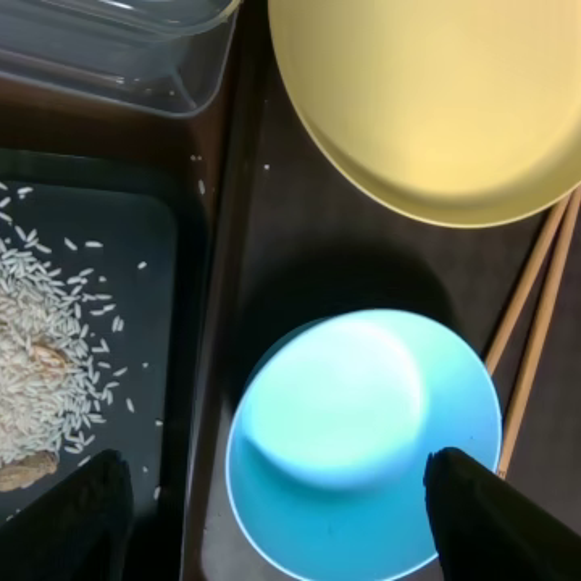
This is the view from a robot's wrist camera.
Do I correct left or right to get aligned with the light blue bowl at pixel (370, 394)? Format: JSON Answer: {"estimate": "right"}
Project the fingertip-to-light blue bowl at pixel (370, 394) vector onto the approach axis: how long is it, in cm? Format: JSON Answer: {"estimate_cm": 14.0}
